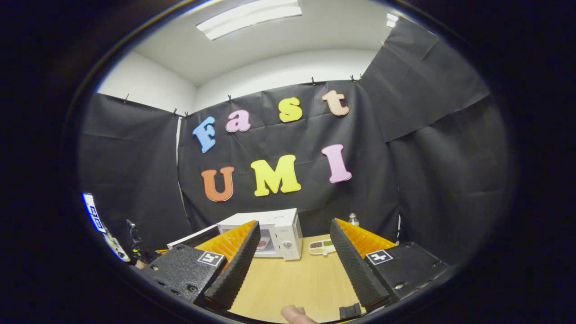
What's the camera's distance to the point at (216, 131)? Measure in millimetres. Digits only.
1128
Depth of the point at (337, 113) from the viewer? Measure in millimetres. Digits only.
1038
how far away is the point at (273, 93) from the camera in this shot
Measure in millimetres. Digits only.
1118
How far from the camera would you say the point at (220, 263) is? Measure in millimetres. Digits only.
64
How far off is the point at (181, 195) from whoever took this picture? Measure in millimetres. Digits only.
1044
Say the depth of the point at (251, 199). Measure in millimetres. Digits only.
1039
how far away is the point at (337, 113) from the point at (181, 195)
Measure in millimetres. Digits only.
1611
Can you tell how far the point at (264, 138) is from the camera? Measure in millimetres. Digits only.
1097
